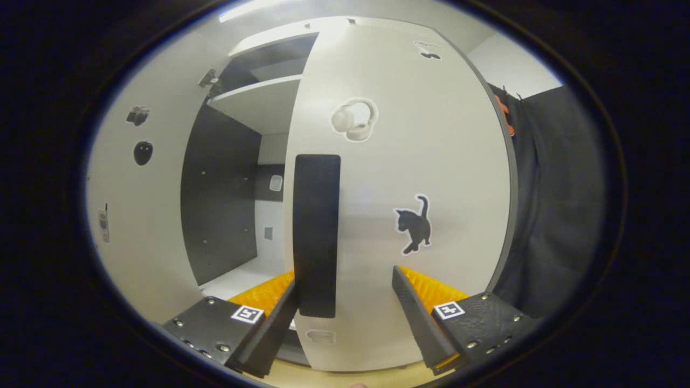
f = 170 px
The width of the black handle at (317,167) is 2.9 cm.
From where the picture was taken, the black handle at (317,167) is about 10.8 cm away.
